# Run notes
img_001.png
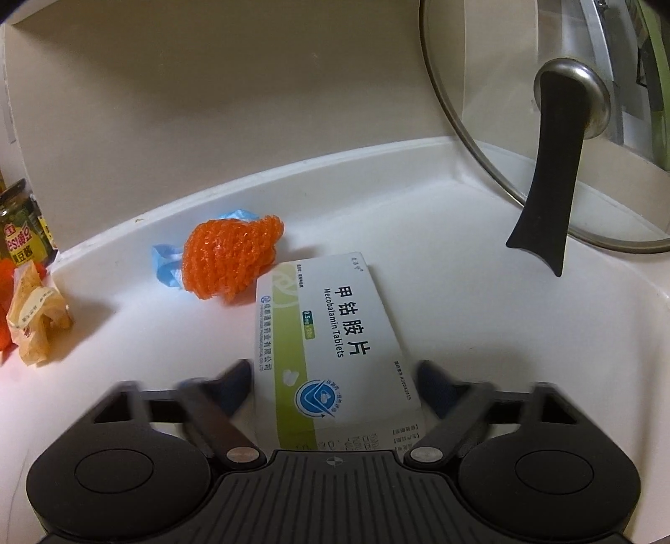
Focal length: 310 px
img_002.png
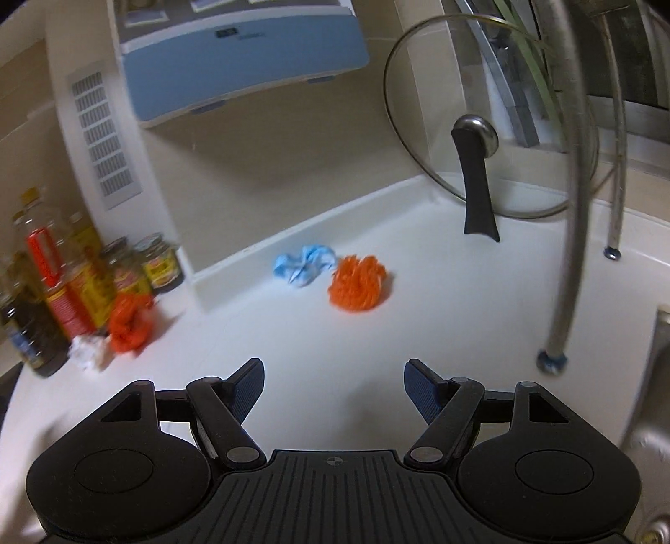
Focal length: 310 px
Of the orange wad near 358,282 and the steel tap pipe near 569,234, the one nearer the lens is the steel tap pipe.
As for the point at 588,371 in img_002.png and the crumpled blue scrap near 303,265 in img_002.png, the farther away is the crumpled blue scrap near 303,265 in img_002.png.
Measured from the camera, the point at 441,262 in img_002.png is 38.7 cm away.
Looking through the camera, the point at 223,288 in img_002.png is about 41.0 cm away.
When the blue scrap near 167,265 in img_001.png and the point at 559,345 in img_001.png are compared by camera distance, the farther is the blue scrap near 167,265 in img_001.png.
